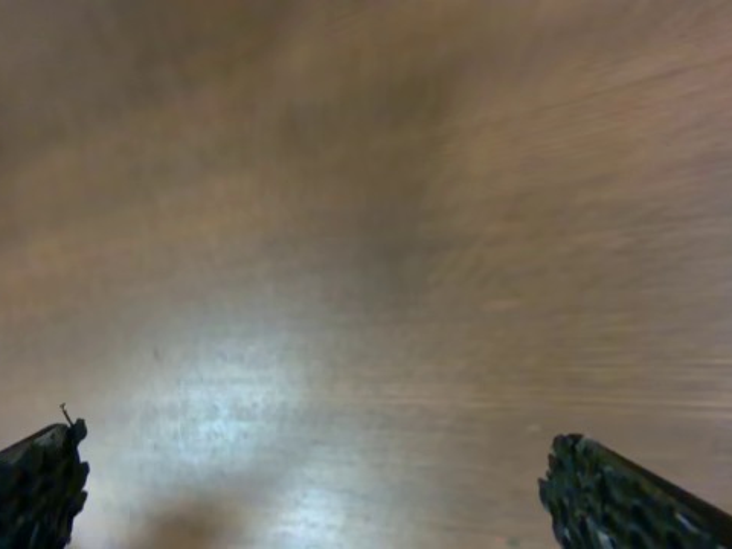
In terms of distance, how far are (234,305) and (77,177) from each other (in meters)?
0.135

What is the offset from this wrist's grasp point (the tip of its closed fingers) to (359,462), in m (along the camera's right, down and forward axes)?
(0.005, 0.052, 0.135)

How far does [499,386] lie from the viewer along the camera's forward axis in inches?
7.57

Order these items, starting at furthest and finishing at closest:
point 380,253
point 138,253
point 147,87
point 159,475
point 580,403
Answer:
point 159,475 → point 138,253 → point 147,87 → point 380,253 → point 580,403

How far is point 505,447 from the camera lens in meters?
0.197

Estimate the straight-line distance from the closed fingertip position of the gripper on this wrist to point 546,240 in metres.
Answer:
0.116

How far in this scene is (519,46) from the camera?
16.6 cm

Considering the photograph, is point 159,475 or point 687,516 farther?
point 159,475

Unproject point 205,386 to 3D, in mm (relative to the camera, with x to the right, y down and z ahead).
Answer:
(-89, 62, 266)

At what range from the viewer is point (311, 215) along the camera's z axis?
0.700 feet

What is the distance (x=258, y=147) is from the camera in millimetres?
219

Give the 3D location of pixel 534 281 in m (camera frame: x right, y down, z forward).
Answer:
(0.059, 0.002, 0.179)

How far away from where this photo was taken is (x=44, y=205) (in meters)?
0.301

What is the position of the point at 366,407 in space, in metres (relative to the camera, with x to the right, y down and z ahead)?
(0.000, 0.059, 0.221)

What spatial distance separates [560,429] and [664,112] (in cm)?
11.0

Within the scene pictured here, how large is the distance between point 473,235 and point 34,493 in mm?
152

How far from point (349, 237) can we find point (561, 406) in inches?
4.02

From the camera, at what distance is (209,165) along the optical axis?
233mm

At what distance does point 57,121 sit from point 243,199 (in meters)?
0.148

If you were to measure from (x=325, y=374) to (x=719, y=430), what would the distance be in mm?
144

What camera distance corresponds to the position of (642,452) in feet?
0.575

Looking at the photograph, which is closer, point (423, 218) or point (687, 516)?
point (687, 516)

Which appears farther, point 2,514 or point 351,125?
point 351,125

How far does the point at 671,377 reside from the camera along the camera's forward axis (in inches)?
6.57

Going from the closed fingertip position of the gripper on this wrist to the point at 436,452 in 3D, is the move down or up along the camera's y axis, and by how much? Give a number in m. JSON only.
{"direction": "down", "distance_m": 0.040}

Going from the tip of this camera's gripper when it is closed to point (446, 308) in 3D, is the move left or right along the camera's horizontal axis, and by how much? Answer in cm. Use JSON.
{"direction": "right", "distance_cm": 3.9}

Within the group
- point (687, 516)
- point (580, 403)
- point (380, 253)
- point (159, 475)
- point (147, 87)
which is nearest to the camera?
point (687, 516)
